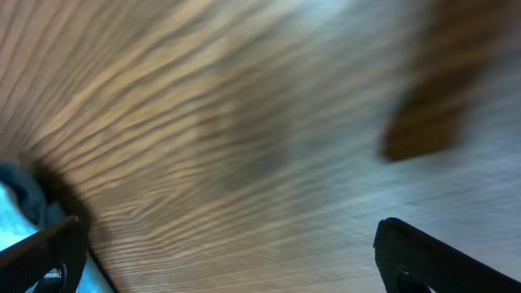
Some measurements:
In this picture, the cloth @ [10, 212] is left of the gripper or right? Left
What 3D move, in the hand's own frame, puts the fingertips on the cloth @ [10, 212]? Left: 13.5 centimeters, then down: 5.8 centimeters, then forward: 7.4 centimeters
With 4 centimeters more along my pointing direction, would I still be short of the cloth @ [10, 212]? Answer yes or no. Yes
